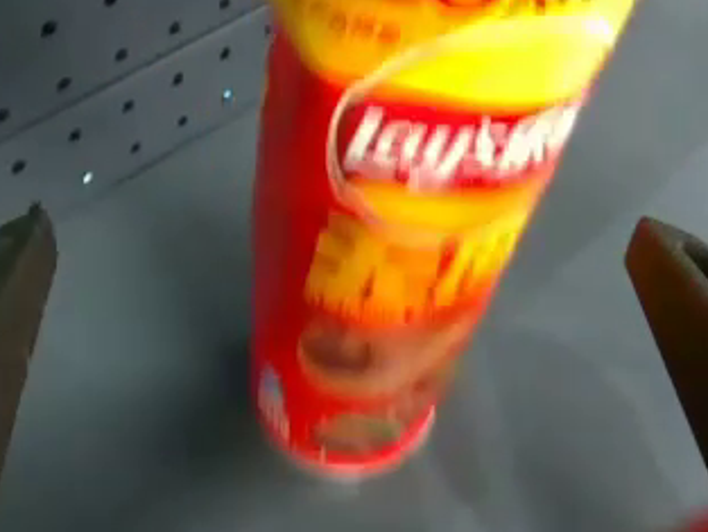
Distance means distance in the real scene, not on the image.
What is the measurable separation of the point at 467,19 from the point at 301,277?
3.12 inches

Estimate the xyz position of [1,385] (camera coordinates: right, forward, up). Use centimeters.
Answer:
(-4.9, 9.9, -1.7)

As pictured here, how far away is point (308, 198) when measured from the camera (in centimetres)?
15.8

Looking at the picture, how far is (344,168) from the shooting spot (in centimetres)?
14.6

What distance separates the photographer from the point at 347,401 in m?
0.21

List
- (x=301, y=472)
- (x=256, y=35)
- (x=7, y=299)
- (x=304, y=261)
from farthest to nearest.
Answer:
(x=256, y=35), (x=301, y=472), (x=304, y=261), (x=7, y=299)

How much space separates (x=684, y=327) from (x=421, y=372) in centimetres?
9.8

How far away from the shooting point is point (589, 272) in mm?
315

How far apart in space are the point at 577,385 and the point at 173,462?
15.1 cm

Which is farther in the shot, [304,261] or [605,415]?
[605,415]

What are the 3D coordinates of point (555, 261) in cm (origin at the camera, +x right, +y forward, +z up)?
(8.3, 31.7, 0.2)

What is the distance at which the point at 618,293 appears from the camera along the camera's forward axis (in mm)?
311

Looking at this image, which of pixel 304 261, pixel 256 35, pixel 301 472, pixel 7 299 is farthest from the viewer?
pixel 256 35

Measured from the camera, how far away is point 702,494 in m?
0.26

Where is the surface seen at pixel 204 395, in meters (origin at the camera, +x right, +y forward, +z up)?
(-0.054, 0.264, -0.046)

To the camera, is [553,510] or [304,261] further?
[553,510]

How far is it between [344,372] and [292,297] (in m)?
0.03

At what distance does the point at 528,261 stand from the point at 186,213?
144 millimetres

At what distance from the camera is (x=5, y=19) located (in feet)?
0.74

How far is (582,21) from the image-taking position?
0.12 meters

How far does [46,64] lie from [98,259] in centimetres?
7.9

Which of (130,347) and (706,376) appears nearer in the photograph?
(706,376)

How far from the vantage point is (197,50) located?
29.5cm
